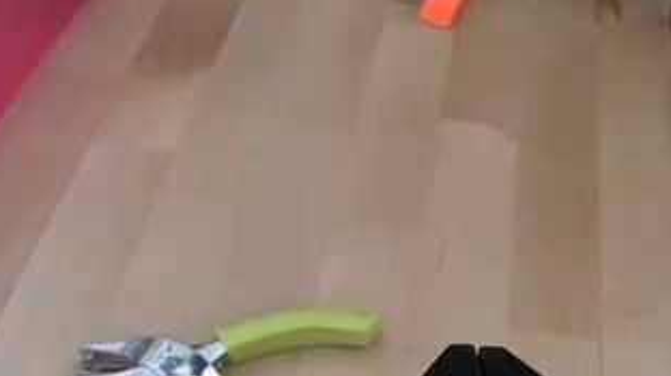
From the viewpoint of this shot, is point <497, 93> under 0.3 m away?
No.

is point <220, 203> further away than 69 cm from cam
No.

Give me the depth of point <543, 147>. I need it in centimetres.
39.9 cm.

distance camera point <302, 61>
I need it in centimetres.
44.2 cm.

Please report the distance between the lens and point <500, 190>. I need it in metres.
0.380 m.

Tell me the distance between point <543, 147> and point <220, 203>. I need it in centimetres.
18.5 cm.

